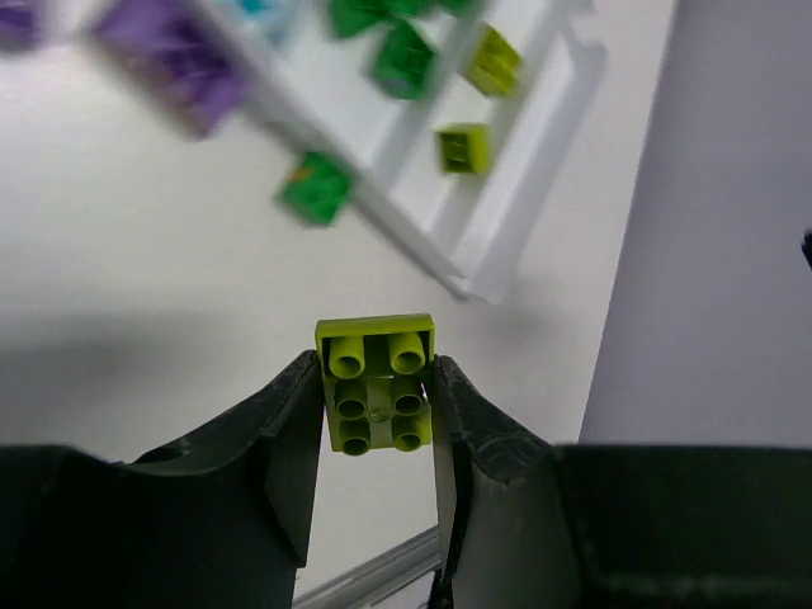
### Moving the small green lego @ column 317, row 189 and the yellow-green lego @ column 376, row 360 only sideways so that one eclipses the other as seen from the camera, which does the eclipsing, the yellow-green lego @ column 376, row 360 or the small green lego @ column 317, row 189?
The yellow-green lego

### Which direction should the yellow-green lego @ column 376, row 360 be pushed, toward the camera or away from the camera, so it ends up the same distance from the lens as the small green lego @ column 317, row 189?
Away from the camera

